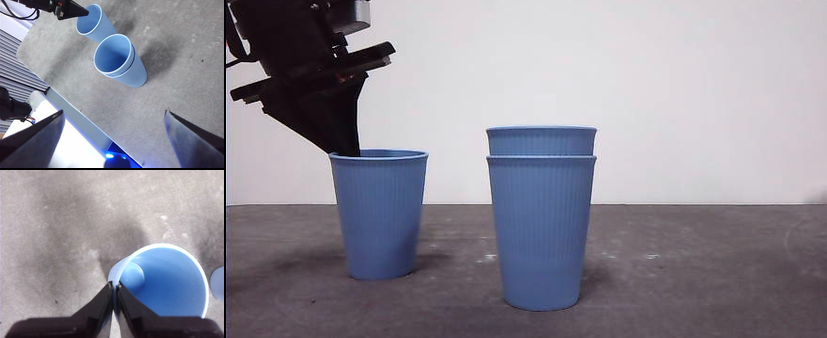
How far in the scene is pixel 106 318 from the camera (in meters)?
0.097

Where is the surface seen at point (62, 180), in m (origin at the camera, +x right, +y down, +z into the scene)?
(-0.080, -0.113, 0.245)

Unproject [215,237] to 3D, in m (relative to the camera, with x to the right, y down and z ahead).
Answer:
(0.168, -0.029, 0.266)

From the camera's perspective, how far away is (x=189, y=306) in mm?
140

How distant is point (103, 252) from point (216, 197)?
0.220 m

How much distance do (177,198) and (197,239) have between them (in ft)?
0.249

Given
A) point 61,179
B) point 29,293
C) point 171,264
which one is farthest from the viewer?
point 61,179

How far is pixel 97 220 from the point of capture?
244mm

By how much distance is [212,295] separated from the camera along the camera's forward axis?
0.826ft

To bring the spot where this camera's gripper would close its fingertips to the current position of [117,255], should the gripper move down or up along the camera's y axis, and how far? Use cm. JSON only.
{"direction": "up", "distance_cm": 2.8}

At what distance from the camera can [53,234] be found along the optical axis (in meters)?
0.233

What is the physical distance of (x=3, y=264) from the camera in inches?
8.61

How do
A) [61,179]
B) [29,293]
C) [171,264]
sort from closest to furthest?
[171,264] → [29,293] → [61,179]

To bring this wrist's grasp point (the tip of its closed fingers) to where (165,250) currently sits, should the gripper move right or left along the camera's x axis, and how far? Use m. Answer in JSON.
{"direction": "right", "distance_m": 0.044}

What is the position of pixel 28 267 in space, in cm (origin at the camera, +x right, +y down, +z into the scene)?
(-12.0, 1.8, 22.2)

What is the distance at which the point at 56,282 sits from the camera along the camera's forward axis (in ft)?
0.736

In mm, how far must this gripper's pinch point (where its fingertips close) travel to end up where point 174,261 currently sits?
67

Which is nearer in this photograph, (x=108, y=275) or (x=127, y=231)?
(x=108, y=275)

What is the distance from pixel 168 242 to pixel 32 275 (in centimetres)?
20.9

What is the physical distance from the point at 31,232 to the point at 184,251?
0.670ft

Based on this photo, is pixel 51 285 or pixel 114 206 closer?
pixel 51 285

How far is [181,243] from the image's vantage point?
0.256 m

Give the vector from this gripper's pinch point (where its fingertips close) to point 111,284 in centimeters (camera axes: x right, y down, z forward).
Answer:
(-0.4, -0.6, -0.1)

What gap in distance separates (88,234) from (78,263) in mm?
46

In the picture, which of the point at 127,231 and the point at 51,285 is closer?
the point at 51,285

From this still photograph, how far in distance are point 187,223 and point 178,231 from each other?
0.071 ft

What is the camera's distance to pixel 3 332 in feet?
0.681
